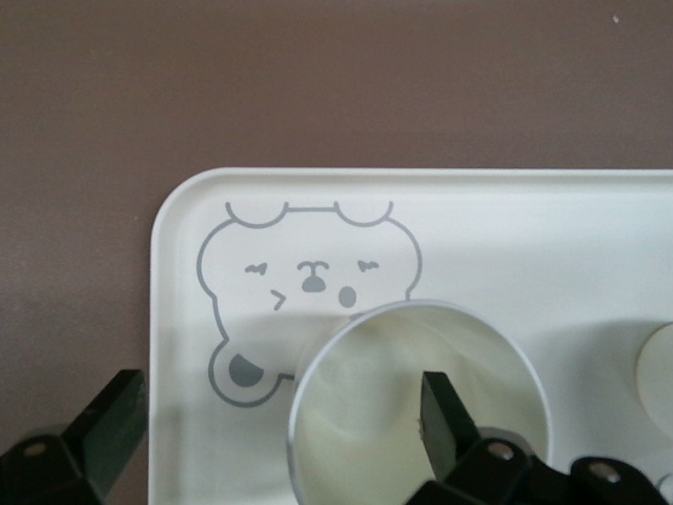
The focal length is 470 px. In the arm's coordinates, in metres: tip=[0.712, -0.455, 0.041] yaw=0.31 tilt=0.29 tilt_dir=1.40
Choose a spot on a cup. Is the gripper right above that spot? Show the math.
Cup: pixel (667, 354)
Spot straight below the gripper: (276, 377)
Offset right in the image ≈ 0.178 m
Offset up in the image ≈ 0.005 m
Image right, in the arm's axes = (cos(yaw), sin(yaw)) = (cos(0.31), sin(0.31)) = (0.952, 0.305)
Image up, in the arm's axes = (-sin(yaw), cos(yaw)) = (-0.305, 0.952)
Move = offset right * image right + offset up * image up = 0.178 * (0.952, 0.305) + 0.005 * (-0.305, 0.952) = (0.168, 0.059) m
New position = tip + move = (0.712, -0.455) + (0.168, 0.059) = (0.880, -0.396) m
Length of the move = sqrt(0.168^2 + 0.059^2) = 0.178 m
Lined up (within 0.02 m)? 0.178 >= 0.02, so no
